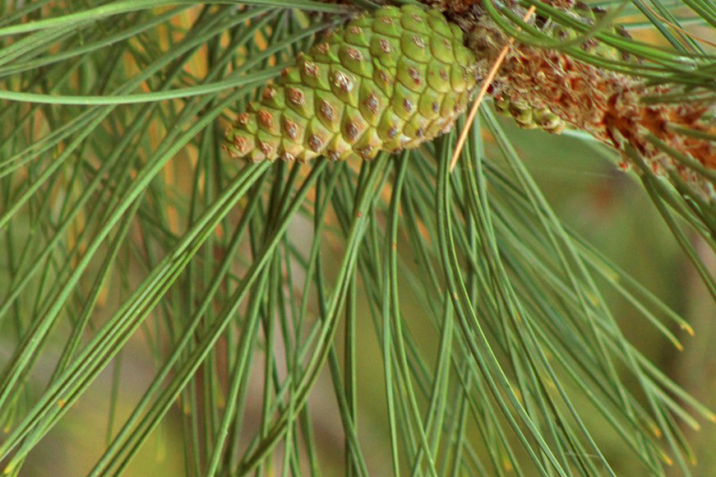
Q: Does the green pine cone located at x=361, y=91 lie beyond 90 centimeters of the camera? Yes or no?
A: No
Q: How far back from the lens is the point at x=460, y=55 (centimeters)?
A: 36 centimeters
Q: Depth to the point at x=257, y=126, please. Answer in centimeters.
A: 35 centimeters
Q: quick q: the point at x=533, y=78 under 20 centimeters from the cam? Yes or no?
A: No
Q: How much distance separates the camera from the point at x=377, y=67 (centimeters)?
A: 35 centimeters
